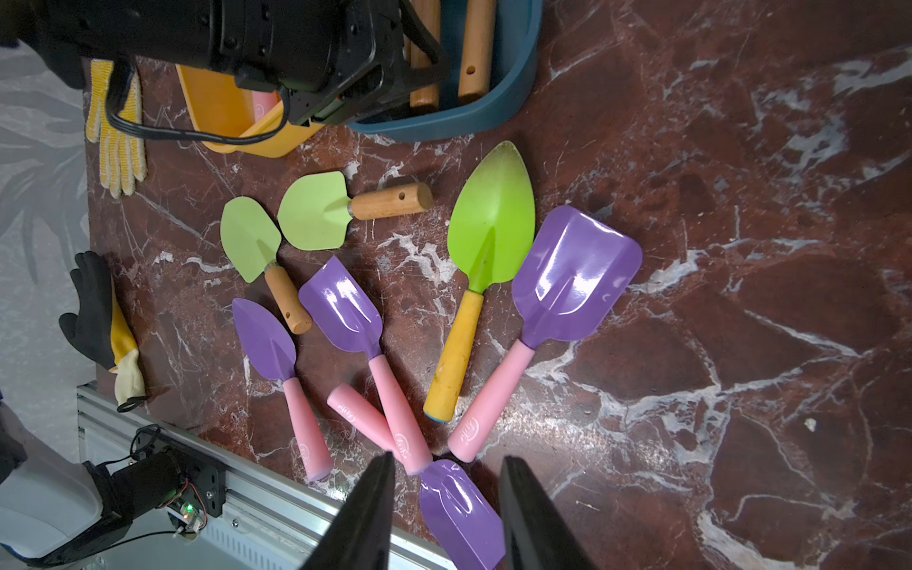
to point at the blue tub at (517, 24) how must the gripper move in left right and up down
right by 5.4 cm, up by 14.7 cm
The purple blade at (581, 266) — how far ahead of the fingertips along the approach axis?
approximately 15.1 cm
Gripper pointing at the purple blade at (581, 266) with under 4 cm of offset from its axis? Reply YES or NO.
NO
I'd like the distance from the camera to the purple shovel at (264, 337).
approximately 37.5 cm
Operator check: the purple shovel at (264, 337) left or right of TCP?
left
